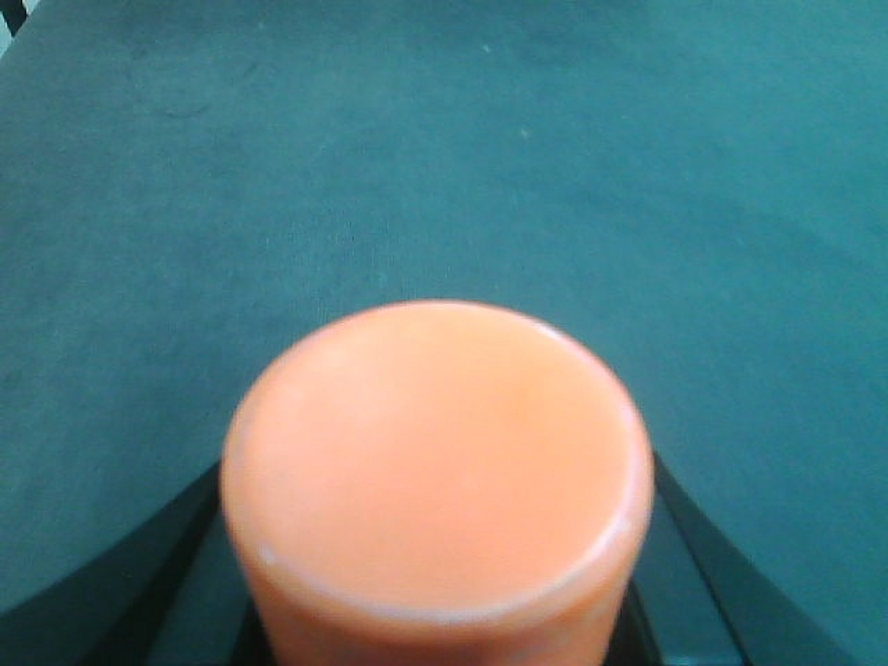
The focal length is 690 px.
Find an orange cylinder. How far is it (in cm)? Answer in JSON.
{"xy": [439, 477], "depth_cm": 7.4}
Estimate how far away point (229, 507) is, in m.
0.073
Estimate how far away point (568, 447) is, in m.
0.077
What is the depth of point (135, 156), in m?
0.504
